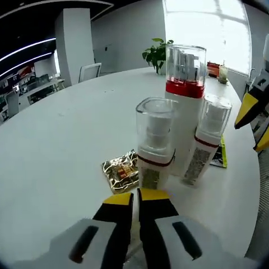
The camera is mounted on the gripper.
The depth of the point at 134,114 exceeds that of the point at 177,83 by 23 centimetres.
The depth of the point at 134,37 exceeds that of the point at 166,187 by 192 centimetres.
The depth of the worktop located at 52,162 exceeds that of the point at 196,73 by 11 centimetres.
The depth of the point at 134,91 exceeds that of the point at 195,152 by 39 centimetres.
